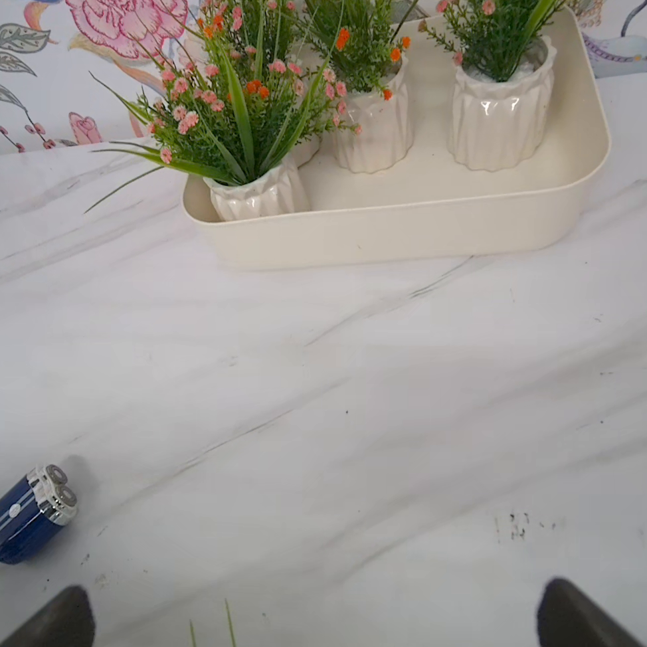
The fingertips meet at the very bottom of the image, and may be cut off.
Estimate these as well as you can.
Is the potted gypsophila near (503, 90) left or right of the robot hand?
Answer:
Right.
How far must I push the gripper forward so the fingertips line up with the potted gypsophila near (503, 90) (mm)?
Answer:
381 millimetres.
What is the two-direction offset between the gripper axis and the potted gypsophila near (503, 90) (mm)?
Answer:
Right: 164 millimetres and up: 115 millimetres.
